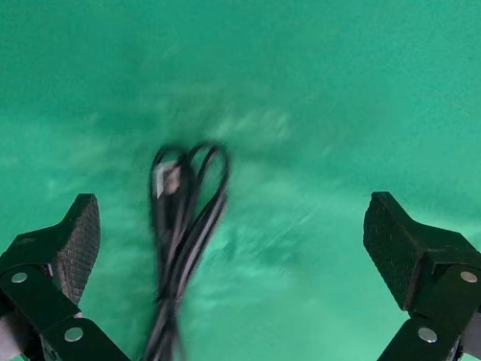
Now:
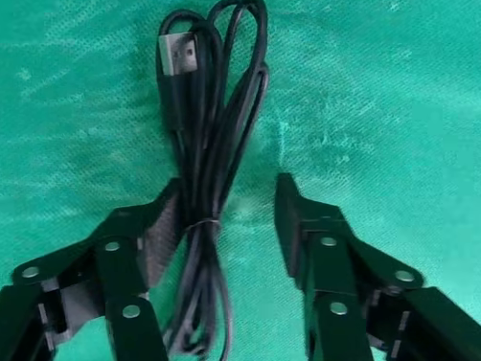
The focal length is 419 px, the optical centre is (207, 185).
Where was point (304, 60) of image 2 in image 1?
[258, 185]
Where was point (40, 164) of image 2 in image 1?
hidden
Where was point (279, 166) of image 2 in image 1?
[235, 260]
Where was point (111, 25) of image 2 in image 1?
[117, 155]
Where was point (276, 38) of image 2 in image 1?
[239, 169]
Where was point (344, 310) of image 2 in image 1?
on the gripper
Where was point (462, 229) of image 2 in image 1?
[379, 312]
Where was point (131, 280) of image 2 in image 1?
on the gripper
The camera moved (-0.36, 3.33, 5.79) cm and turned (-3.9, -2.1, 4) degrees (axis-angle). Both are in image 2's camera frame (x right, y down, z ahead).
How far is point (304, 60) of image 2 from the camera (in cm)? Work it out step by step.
Same point in image 1: (258, 185)
Lens distortion: small
Corrected for the turn = (258, 185) rotated by (3.9, 2.1, -4) degrees = (273, 152)
Disparity in y = 152 - 60 = 92 px
Pixels from centre = 152 - 185 = -33 px
Depth = (focal length * move down - pixels from centre * move ahead) / disparity = (419 * 3.33 - (-33) * 5.79) / 92 = (1395.27 - (-191.07)) / 92 = 1586.34 / 92 = 17.2 cm
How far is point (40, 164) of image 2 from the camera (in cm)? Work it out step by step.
Same point in image 1: hidden, so can't triangulate
Depth by eye ~ 16.6 cm
